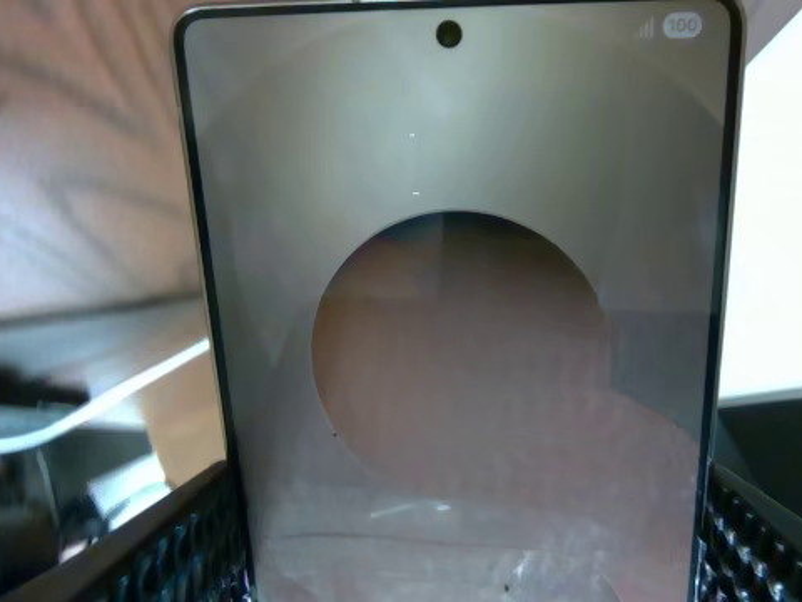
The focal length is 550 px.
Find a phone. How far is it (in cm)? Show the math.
Pixel: (461, 156)
Opposite edges: (208, 301), (722, 301)
Apparent size = 722 − 208 = 514 px
Physical size ≈ 7.9 cm
Depth = focal length × physical size ÷ apparent size = 550 × 7.9 ÷ 514 = 8.5 cm
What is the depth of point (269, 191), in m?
0.080
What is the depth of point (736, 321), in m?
0.783
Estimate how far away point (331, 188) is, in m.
0.080
